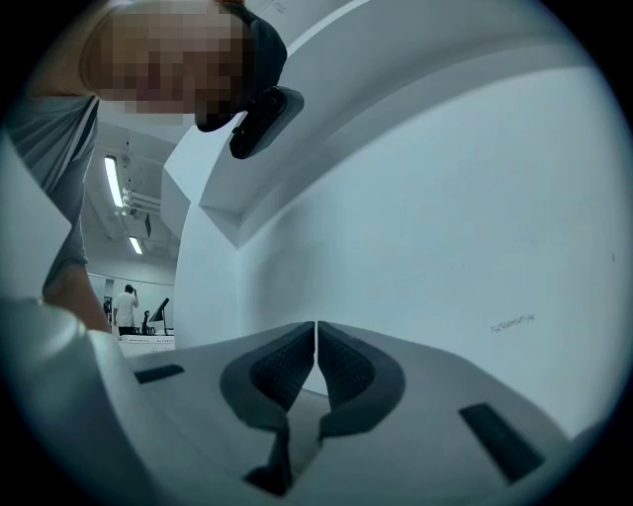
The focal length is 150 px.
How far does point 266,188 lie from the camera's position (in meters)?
0.404

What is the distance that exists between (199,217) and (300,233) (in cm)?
39.7

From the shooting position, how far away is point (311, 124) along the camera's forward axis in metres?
0.269

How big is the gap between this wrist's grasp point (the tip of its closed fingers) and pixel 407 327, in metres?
0.117

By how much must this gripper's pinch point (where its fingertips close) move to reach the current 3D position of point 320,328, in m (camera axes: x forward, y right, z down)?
(-0.009, 0.010, 0.001)

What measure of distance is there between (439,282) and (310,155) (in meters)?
0.325

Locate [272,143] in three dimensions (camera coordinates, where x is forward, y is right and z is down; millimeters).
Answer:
(299, -104, -256)

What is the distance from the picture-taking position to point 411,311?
0.140 m

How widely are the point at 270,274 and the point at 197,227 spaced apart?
0.322m

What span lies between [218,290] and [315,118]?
52.0 cm

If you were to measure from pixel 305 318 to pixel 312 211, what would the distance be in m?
0.187

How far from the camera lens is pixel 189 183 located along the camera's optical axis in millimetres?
414

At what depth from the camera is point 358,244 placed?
0.640ft

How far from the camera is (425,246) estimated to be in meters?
0.140

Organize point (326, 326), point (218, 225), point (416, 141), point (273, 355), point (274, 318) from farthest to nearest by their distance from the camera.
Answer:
1. point (218, 225)
2. point (274, 318)
3. point (416, 141)
4. point (326, 326)
5. point (273, 355)

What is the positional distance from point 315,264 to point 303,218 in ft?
0.304

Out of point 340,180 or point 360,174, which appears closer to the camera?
point 360,174

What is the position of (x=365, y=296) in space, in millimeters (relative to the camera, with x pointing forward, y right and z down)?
(178, 61, 57)

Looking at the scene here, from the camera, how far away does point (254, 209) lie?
43.8 cm

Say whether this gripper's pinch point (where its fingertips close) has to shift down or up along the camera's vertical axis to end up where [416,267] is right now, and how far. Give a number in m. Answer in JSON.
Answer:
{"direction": "up", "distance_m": 0.036}

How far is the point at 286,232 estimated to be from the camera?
0.306 m

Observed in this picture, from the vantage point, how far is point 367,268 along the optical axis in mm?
182

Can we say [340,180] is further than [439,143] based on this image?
Yes

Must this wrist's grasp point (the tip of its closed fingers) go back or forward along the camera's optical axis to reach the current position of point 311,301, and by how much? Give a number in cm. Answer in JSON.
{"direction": "forward", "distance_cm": 12.9}

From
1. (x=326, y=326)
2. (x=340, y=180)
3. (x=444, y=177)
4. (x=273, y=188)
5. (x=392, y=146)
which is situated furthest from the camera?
(x=273, y=188)

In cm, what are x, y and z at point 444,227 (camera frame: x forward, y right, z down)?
(12.8, 13.5, -2.5)

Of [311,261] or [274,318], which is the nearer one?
[311,261]
